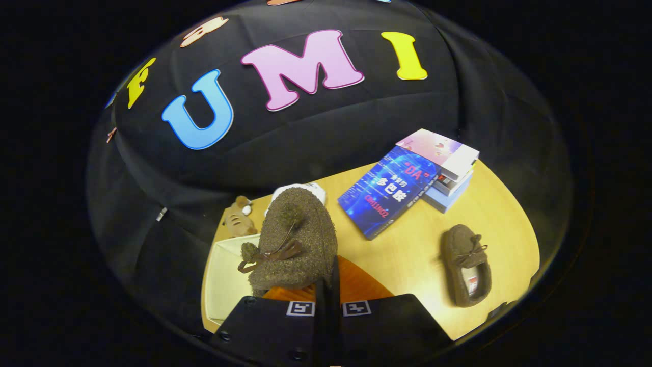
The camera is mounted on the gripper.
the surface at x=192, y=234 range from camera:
76.4 centimeters
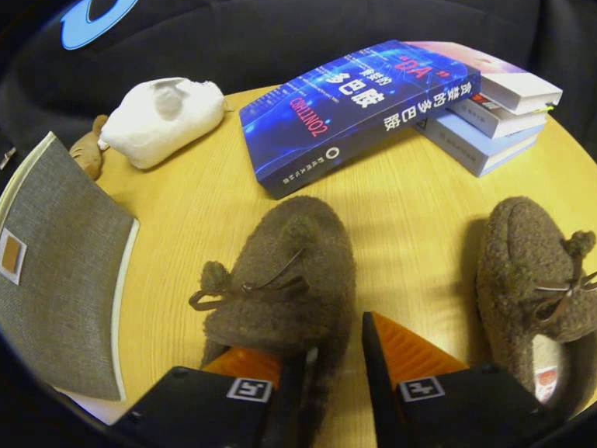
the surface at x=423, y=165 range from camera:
25.0 centimeters
